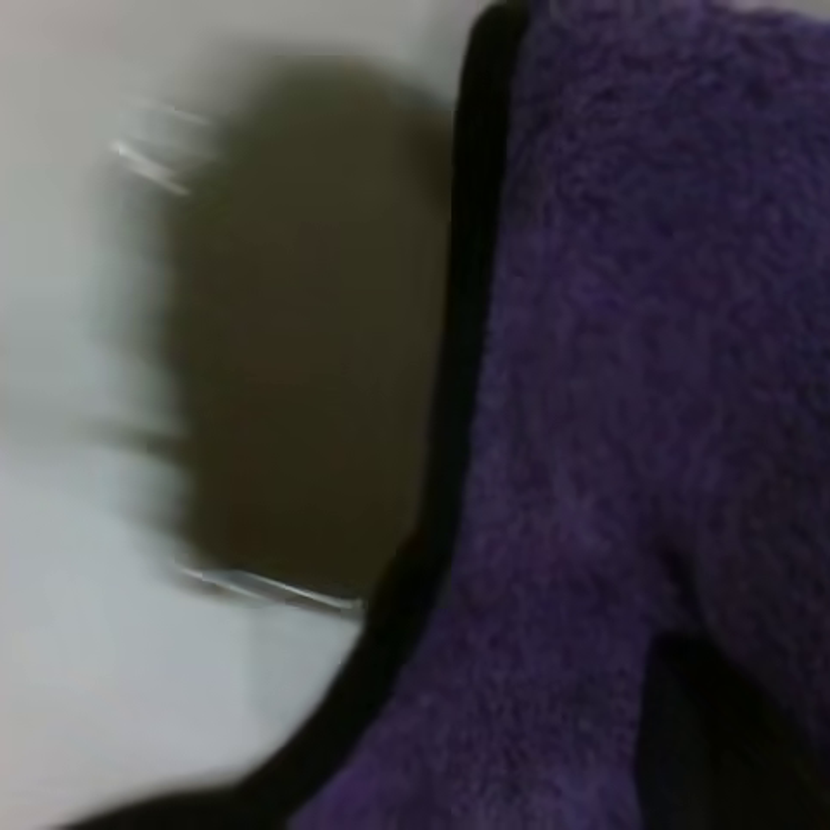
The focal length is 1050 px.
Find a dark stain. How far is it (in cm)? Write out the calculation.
Pixel: (300, 329)
Edge pixels: (286, 583), (314, 60)
Size in pixels = sqrt((314 - 286)^2 + (583 - 60)^2) = 524 px
True size ≈ 7.5 cm
Distance from the camera = focal length * true size / size in pixels = 1050 * 7.5 / 524 = 15.0 cm
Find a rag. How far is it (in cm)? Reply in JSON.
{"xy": [654, 431], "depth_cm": 12.7}
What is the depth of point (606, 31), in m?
0.12
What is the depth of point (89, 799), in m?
0.17
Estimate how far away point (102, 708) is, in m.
0.17
